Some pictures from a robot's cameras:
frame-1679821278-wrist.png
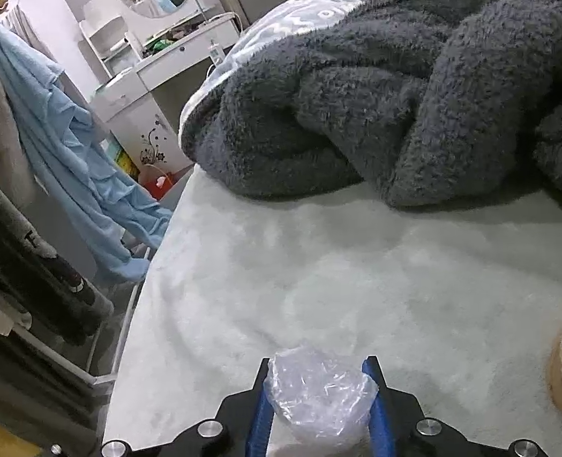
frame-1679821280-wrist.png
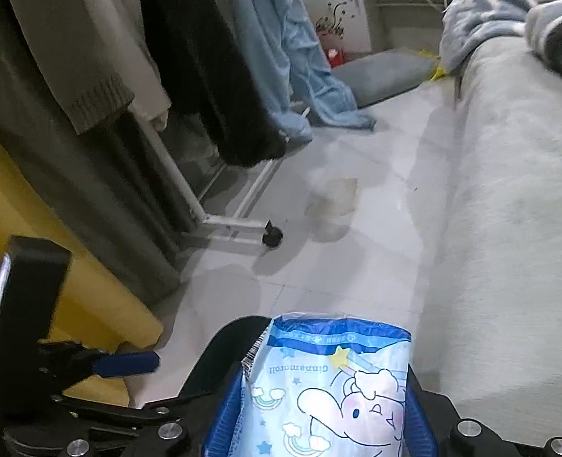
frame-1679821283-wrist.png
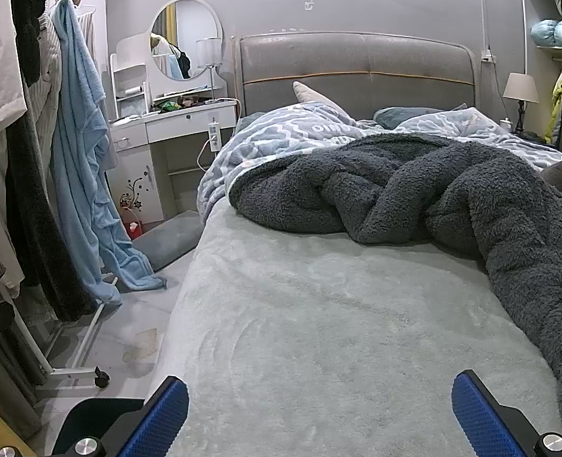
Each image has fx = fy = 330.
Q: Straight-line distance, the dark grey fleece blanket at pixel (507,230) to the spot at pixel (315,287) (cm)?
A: about 24.6 cm
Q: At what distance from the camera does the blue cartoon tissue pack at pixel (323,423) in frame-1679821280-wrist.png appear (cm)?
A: about 9.0 cm
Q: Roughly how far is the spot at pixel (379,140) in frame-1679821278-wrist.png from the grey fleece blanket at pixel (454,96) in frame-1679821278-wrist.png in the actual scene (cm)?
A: about 6.6 cm
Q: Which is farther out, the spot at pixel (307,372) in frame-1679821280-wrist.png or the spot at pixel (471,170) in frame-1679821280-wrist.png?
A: the spot at pixel (471,170) in frame-1679821280-wrist.png
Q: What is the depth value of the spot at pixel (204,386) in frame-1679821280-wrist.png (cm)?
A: about 32.9 cm
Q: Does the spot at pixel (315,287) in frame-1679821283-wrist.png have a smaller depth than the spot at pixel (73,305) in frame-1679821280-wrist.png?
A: yes
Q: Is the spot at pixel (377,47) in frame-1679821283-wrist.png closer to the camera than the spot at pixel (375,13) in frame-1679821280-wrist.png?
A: no
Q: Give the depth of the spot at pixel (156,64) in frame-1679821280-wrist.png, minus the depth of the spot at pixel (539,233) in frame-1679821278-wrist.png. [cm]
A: 29.3 cm
